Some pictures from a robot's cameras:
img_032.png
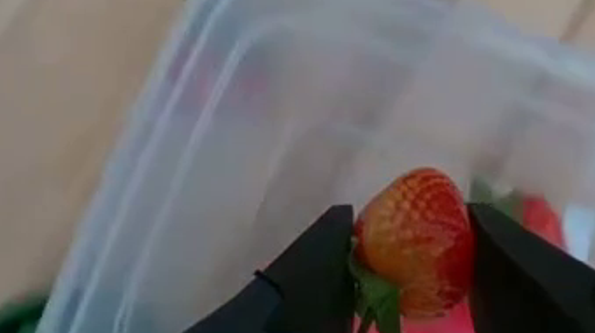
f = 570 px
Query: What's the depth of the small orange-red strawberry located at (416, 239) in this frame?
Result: Depth: 9.1 centimeters.
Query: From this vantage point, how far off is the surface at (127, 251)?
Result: 21.2 centimeters from the camera.
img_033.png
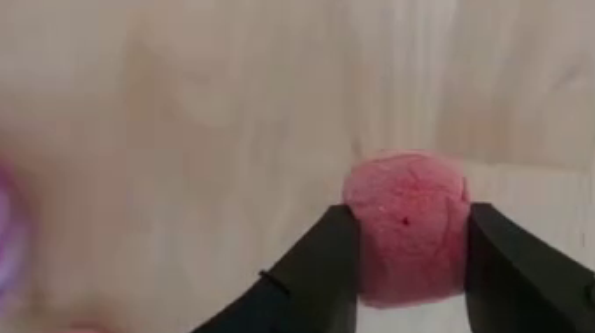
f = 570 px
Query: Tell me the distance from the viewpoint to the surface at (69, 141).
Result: About 17.5 centimeters.
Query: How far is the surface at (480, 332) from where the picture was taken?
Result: It's roughly 9.2 centimeters from the lens.
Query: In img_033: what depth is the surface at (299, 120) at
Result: The camera is 16.8 centimeters from the surface at (299, 120).
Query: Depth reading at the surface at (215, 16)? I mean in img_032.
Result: 21.7 centimeters, roughly.
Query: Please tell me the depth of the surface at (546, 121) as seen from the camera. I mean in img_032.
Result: 20.7 centimeters from the camera.
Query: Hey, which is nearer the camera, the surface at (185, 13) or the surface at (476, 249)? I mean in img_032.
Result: Going with the surface at (476, 249).
